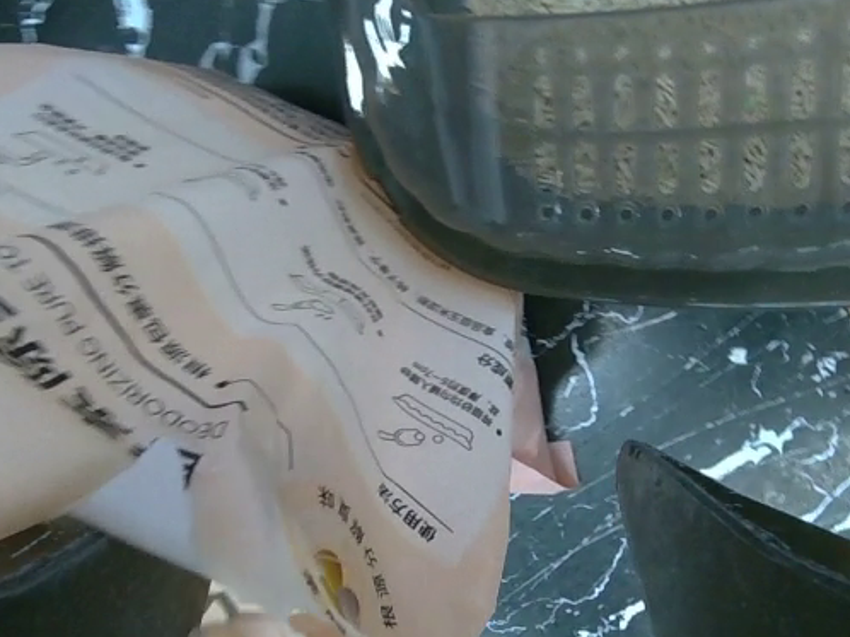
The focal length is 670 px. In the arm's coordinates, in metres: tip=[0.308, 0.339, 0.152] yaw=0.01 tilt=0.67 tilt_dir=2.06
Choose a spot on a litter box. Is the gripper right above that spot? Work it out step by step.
Litter box: pixel (526, 146)
Where the gripper would land: (425, 461)
Offset right in the image: about 0.010 m
Offset up in the image: about 0.069 m
Image right, in the arm's axes = (cos(yaw), sin(yaw)) = (cos(0.01), sin(0.01)) = (1.000, 0.010)
Image up, in the arm's axes = (-sin(yaw), cos(yaw)) = (-0.010, 1.000)
Move = offset right * image right + offset up * image up = 0.010 * (1.000, 0.010) + 0.069 * (-0.010, 1.000) = (0.009, 0.069) m
New position = tip + move = (0.308, 0.339) + (0.009, 0.069) = (0.317, 0.408) m
Distance to move = sqrt(0.009^2 + 0.069^2) = 0.070 m
Lined up (within 0.02 m)? 0.070 >= 0.02, so no
